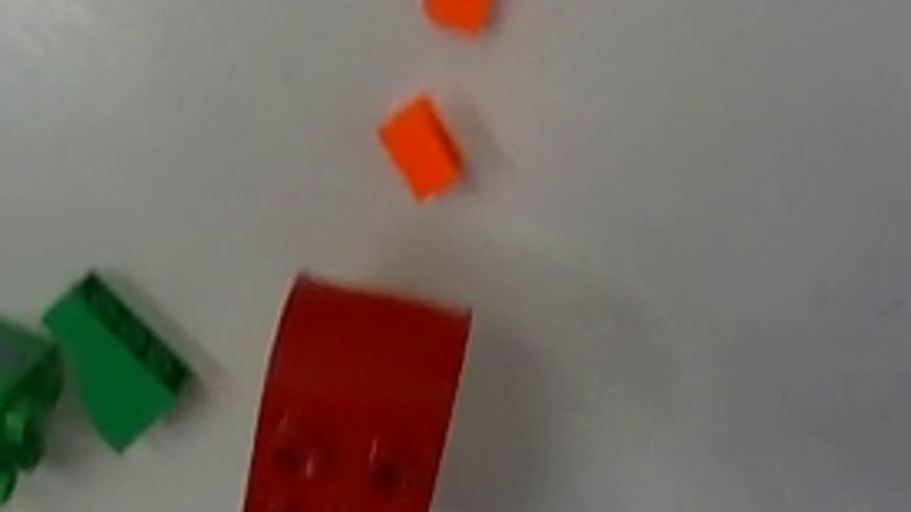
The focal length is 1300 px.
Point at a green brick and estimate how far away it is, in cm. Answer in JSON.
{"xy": [130, 374], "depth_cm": 26.4}
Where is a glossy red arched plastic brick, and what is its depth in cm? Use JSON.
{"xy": [364, 374], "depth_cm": 21.8}
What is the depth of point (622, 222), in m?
0.254
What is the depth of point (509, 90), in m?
0.247
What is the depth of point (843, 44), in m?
0.236
